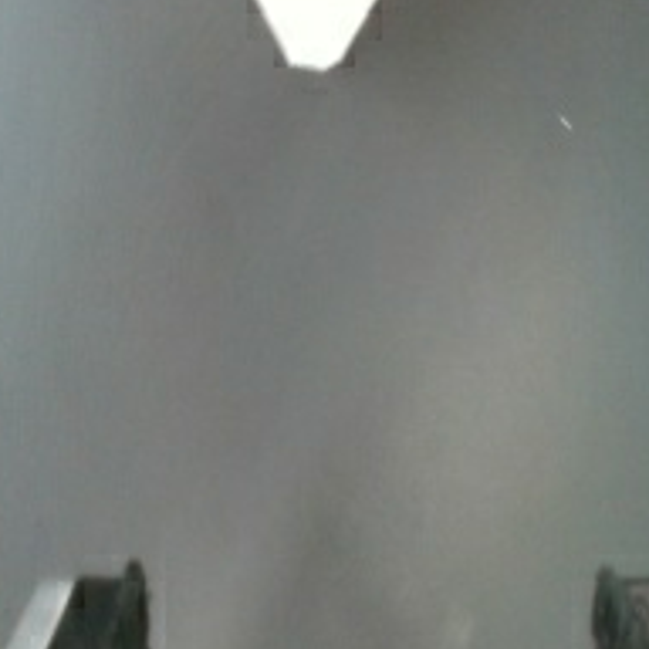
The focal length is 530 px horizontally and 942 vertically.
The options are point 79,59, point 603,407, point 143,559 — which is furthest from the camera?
point 603,407

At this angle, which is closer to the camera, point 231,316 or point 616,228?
point 231,316

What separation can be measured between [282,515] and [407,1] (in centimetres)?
8.7

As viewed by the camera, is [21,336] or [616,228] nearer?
[21,336]

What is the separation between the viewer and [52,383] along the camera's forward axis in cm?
13.6

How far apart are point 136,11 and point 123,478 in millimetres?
67

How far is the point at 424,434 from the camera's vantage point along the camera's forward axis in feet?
0.530

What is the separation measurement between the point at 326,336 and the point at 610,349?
9.4cm

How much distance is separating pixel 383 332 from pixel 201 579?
66 millimetres

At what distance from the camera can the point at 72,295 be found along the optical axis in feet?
0.437

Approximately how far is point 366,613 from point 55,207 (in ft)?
0.357

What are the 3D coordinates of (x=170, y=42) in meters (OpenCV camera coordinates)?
(-0.037, -0.038, 0.129)

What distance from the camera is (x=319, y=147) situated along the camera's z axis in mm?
141

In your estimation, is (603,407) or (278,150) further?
(603,407)

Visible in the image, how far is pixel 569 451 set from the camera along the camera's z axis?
17.4 centimetres

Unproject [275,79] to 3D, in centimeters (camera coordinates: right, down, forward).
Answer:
(-1.2, -3.5, 13.5)

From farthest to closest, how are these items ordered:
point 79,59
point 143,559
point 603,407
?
point 603,407 > point 143,559 > point 79,59

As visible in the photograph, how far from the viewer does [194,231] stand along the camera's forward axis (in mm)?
137

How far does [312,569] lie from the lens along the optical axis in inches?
6.31

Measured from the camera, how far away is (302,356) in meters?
0.149

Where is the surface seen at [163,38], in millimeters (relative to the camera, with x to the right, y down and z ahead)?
(-38, -38, 128)

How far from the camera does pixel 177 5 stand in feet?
0.420

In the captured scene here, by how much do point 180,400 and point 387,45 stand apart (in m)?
0.076
